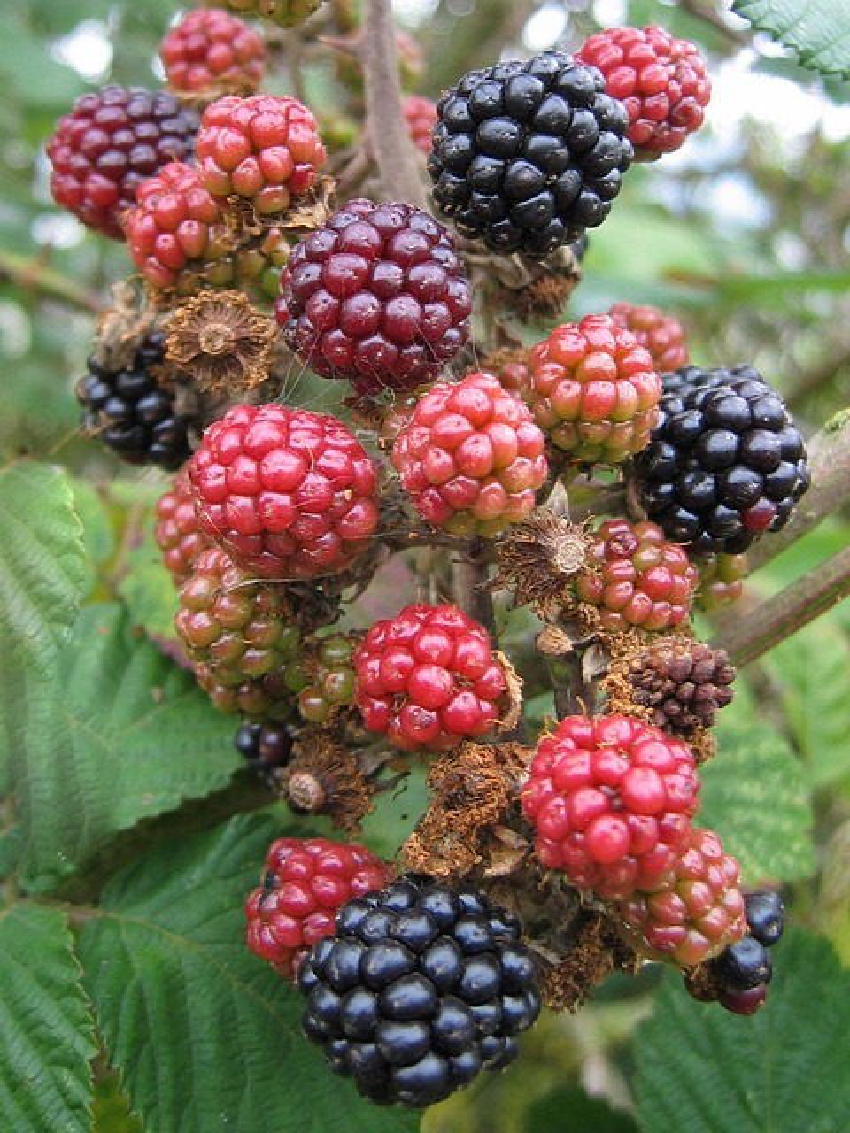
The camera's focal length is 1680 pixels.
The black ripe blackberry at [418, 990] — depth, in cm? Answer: ~13.3 centimeters
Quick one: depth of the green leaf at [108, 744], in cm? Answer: ~18.3 centimeters
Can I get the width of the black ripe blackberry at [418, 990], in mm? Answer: ~19 millimeters
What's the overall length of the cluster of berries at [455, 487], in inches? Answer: ~3.6 inches
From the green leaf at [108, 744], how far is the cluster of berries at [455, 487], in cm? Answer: ~6.3 centimeters
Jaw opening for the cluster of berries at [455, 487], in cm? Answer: ~5.7 centimeters
